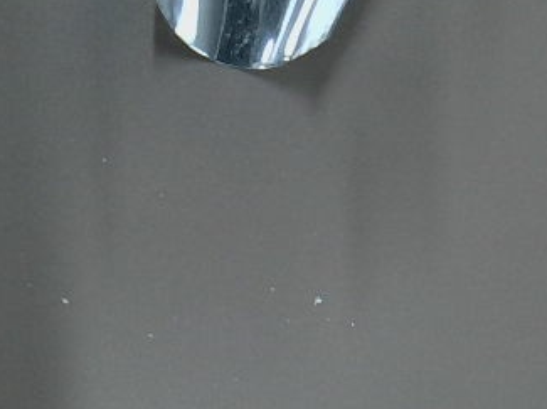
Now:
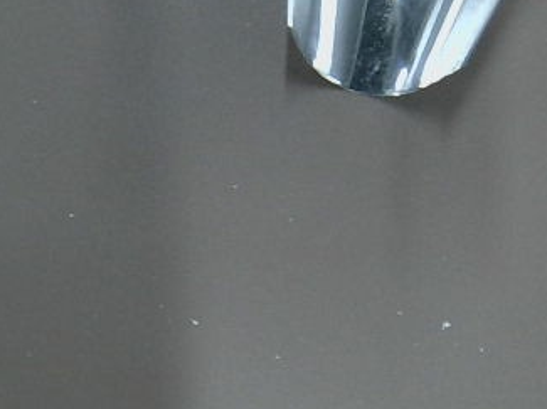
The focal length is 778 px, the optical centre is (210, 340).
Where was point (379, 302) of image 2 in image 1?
[252, 278]
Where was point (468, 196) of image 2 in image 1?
[337, 171]
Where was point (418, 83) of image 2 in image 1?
[284, 55]
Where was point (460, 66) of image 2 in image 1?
[325, 39]
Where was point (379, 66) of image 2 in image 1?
[248, 38]
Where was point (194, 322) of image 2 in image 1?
[64, 300]
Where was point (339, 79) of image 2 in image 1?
[206, 51]
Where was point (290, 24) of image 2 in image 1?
out of view
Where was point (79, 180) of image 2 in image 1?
out of view
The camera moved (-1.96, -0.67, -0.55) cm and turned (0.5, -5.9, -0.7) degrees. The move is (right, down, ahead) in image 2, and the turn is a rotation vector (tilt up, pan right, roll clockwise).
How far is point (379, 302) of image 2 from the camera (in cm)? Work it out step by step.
In image 1: (252, 278)
Lens distortion: small
Corrected for the turn = (252, 278) rotated by (-0.5, 5.9, 0.7) degrees = (334, 285)
Parallax in x = 334 - 379 = -45 px
Pixels from centre = 334 - 210 = 124 px
Depth = (focal length * move right - pixels from centre * move ahead) / parallax = (778 * (-1.96) - 124 * (-0.55)) / (-45) = (-1524.88 - (-68.2)) / (-45) = -1456.68 / (-45) = 32.4 cm
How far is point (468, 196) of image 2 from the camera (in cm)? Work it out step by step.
In image 1: (337, 171)
Lens distortion: small
Corrected for the turn = (337, 171) rotated by (-0.5, 5.9, 0.7) degrees = (423, 176)
Parallax in x = 423 - 468 = -45 px
Pixels from centre = 423 - 210 = 213 px
Depth = (focal length * move right - pixels from centre * move ahead) / parallax = (778 * (-1.96) - 213 * (-0.55)) / (-45) = (-1524.88 - (-117.15)) / (-45) = -1407.73 / (-45) = 31.3 cm
